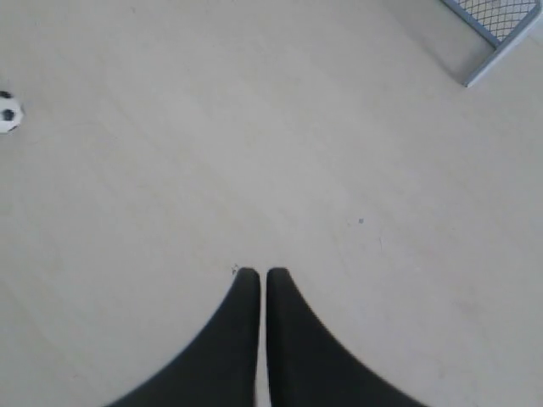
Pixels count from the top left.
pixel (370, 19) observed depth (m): 0.512
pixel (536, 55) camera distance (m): 0.540
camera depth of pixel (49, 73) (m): 0.399
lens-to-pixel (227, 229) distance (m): 0.369
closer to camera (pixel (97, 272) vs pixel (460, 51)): pixel (97, 272)
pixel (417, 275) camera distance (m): 0.383
